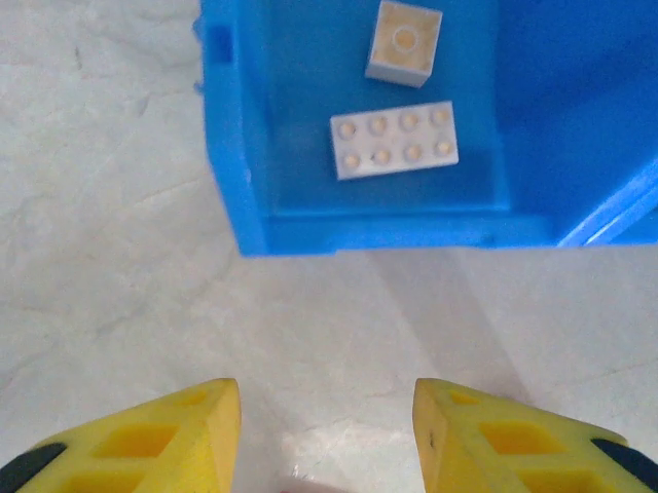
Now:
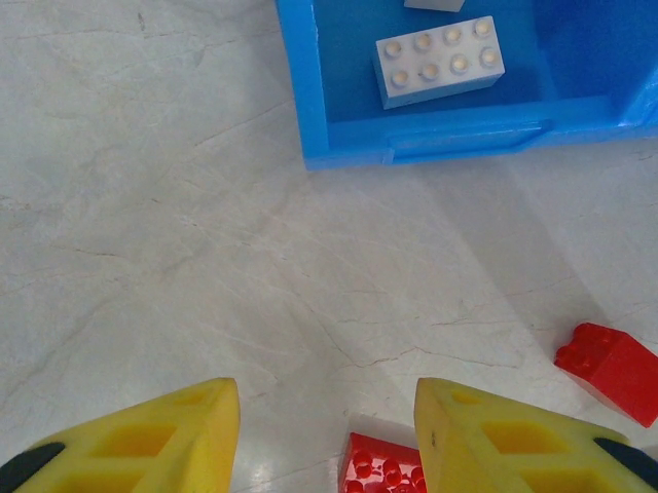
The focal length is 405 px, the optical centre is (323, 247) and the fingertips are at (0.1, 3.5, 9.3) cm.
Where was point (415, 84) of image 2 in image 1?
[367, 168]
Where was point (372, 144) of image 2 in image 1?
[314, 243]
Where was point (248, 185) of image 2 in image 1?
[190, 248]
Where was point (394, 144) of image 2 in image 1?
[337, 245]
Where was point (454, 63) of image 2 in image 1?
[408, 150]
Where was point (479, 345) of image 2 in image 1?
[409, 417]
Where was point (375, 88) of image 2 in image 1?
[330, 160]
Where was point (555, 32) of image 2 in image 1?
[512, 124]
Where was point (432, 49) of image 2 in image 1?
[387, 133]
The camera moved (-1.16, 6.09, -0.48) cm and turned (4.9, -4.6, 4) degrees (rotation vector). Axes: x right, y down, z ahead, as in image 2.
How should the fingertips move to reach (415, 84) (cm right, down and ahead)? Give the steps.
In image 1: (367, 168)
Lens distortion: small
With the camera's turn undone = (367, 168) rotated by (-4.9, 4.6, -4) degrees = (395, 199)
Shift in y = 199 - 84 = 115 px
Pixels from centre = 199 - 247 = -48 px
Depth = (focal length · move down - pixels from centre · move ahead) / shift = (405 · 6.09 - (-48) · (-0.48)) / 115 = (2466.45 - 23.04) / 115 = 2443.41 / 115 = 21.2 cm
Right of the camera = (x - centre x) · depth / focal length = (415 - 323) · 21.2 / 405 = 4.8 cm
Down from the camera = (y - centre y) · depth / focal length = (84 - 247) · 21.2 / 405 = -8.5 cm
From the fingertips = (right, down, depth) - fingertips = (4.8, -8.5, 21.2) - (0.1, 3.5, 9.3) = (4.7, -12.0, 11.9) cm
Between the fingers? no
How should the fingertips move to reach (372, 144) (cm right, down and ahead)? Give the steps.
In image 1: (314, 243)
Lens distortion: small
With the camera's turn undone = (314, 243) rotated by (-4.9, 4.6, -4) degrees = (348, 277)
Shift in y = 277 - 144 = 133 px
Pixels from centre = 277 - 247 = 30 px
Depth = (focal length · move down - pixels from centre · move ahead) / shift = (405 · 6.09 - 30 · (-0.48)) / 133 = (2466.45 - (-14.4)) / 133 = 2480.85 / 133 = 18.7 cm
Right of the camera = (x - centre x) · depth / focal length = (372 - 323) · 18.7 / 405 = 2.3 cm
Down from the camera = (y - centre y) · depth / focal length = (144 - 247) · 18.7 / 405 = -4.8 cm
From the fingertips = (right, down, depth) - fingertips = (2.3, -4.8, 18.7) - (0.1, 3.5, 9.3) = (2.2, -8.3, 9.4) cm
Between the fingers? no
